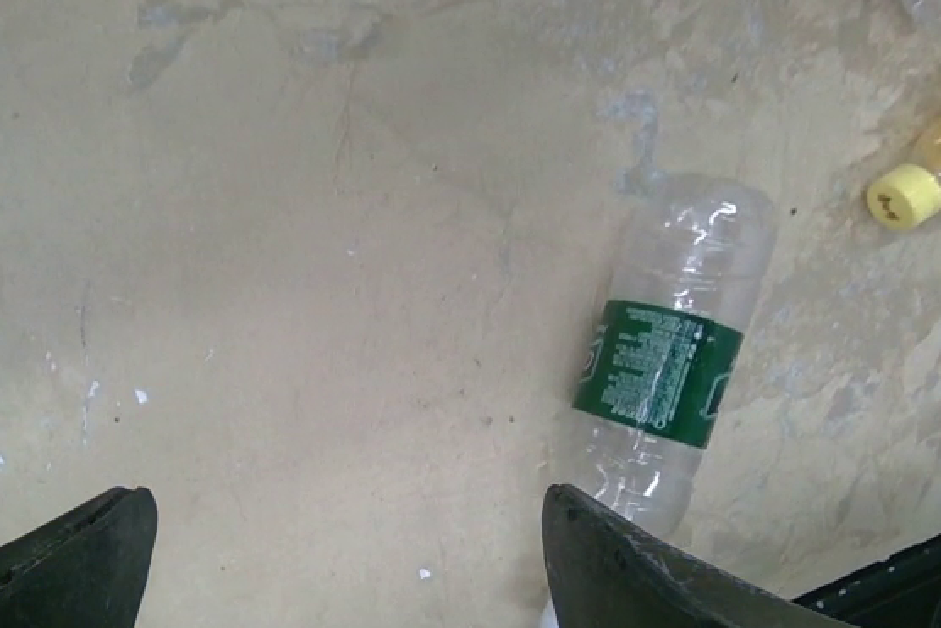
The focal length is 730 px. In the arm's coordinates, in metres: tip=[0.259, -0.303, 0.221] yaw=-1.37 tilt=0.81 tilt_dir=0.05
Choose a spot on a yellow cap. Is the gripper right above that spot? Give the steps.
Yellow cap: at (902, 195)
Spot straight below the gripper: (297, 410)
Offset right in the picture ≈ 0.297 m
Offset up in the picture ≈ 0.108 m
Picture right, in the arm's axes = (cos(yaw), sin(yaw)) = (cos(-1.37), sin(-1.37)) = (0.199, -0.980)
Picture up, in the arm's axes = (-sin(yaw), cos(yaw)) = (0.980, 0.199)
Move = offset right × picture right + offset up × picture up = 0.297 × (0.199, -0.980) + 0.108 × (0.980, 0.199) = (0.165, -0.270) m
Target = tip + move = (0.259, -0.303) + (0.165, -0.270) = (0.424, -0.573) m
Length of the move = √(0.165² + (-0.270)²) = 0.316 m
Lined up (within 0.02 m)? 0.316 ≥ 0.02, so no
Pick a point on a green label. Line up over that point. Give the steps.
Green label: at (664, 351)
Spot straight below the gripper: (297, 410)
Offset right in the picture ≈ 0.155 m
Offset up in the picture ≈ 0.030 m
Picture right, in the arm's axes = (cos(yaw), sin(yaw)) = (cos(-1.37), sin(-1.37)) = (0.199, -0.980)
Picture up, in the arm's axes = (-sin(yaw), cos(yaw)) = (0.980, 0.199)
Move = offset right × picture right + offset up × picture up = 0.155 × (0.199, -0.980) + 0.030 × (0.980, 0.199) = (0.060, -0.146) m
Target = tip + move = (0.259, -0.303) + (0.060, -0.146) = (0.319, -0.449) m
Length of the move = √(0.060² + (-0.146)²) = 0.158 m
Lined up already (within 0.02 m)? 0.158 ≥ 0.02, so no
